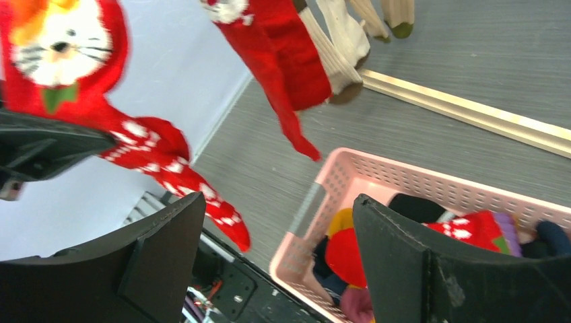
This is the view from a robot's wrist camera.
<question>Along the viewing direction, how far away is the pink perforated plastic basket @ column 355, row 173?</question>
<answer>46.7 centimetres</answer>
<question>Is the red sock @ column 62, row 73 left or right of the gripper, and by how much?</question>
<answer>left: 13.0 centimetres</answer>
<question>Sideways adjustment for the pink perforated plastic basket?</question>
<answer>right: 12.2 centimetres</answer>
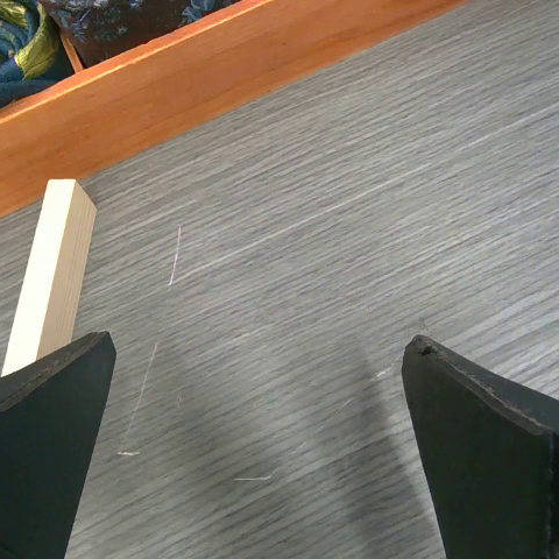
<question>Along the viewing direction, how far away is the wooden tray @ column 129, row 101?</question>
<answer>21.2 centimetres</answer>
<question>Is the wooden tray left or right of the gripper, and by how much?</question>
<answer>left: 5.3 centimetres</answer>
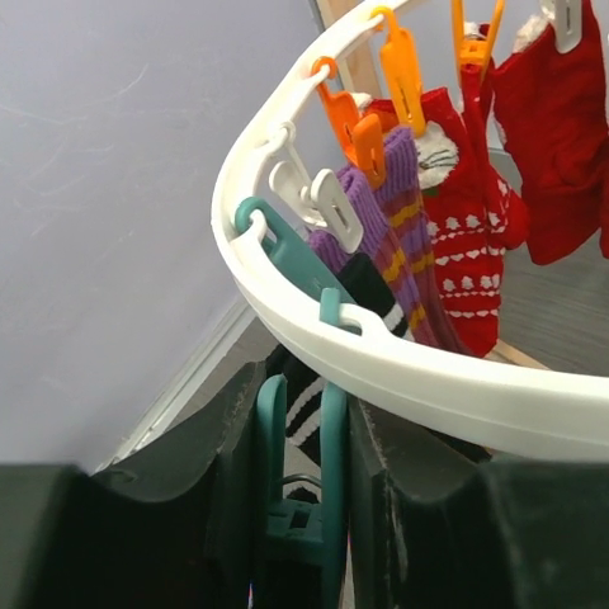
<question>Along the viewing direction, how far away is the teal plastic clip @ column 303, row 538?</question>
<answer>11.5 centimetres</answer>
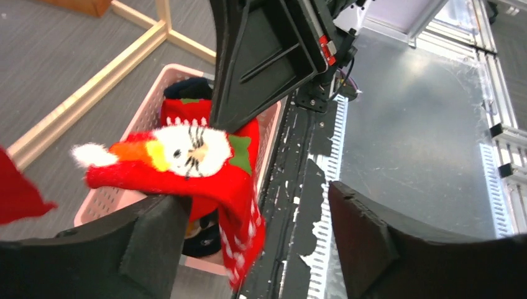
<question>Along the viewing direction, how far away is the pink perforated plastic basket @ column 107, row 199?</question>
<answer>37.6 centimetres</answer>
